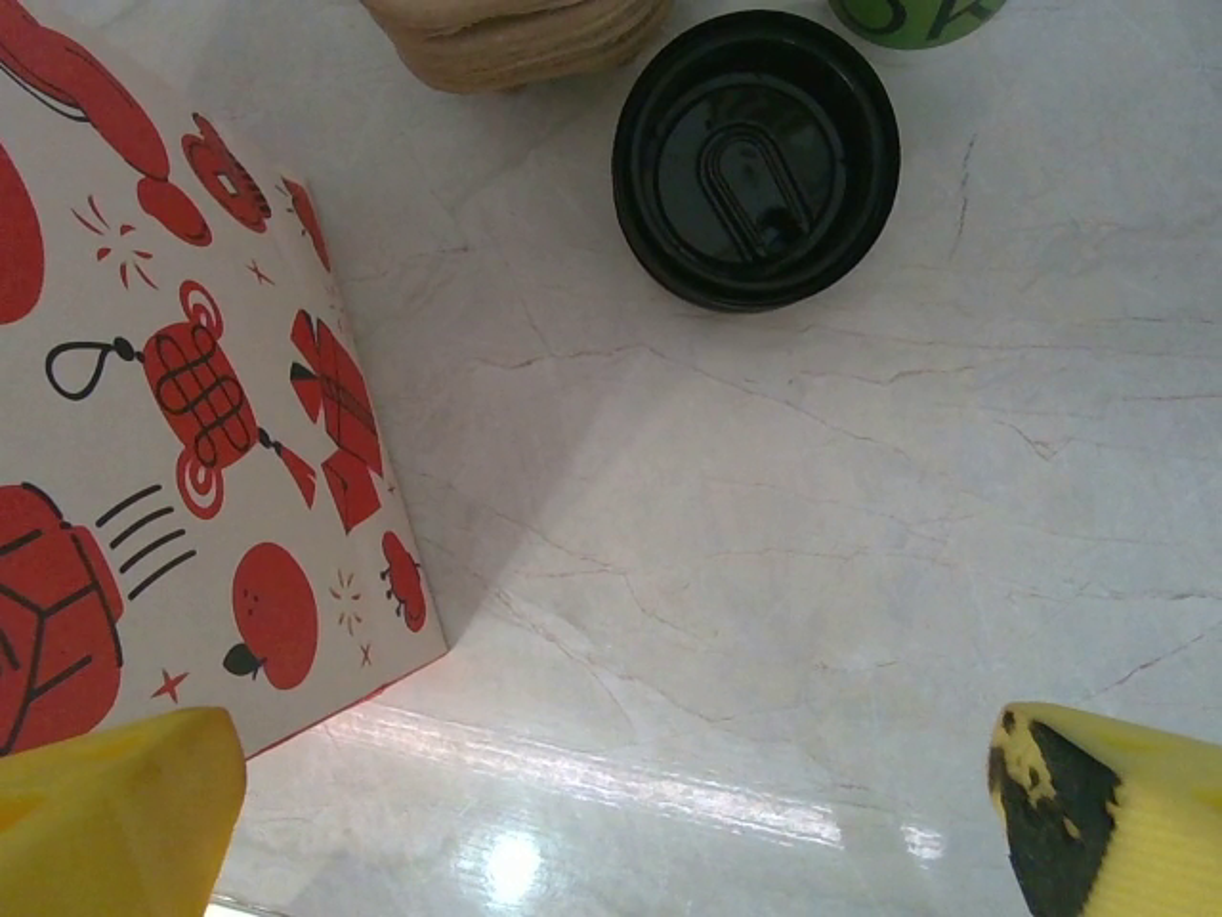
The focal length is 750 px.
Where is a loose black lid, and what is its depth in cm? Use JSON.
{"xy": [757, 157], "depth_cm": 25.2}
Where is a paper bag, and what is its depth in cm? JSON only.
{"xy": [191, 383], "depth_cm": 18.1}
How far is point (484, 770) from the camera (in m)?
0.29
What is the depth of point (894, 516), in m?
0.26
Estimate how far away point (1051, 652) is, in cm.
25.2
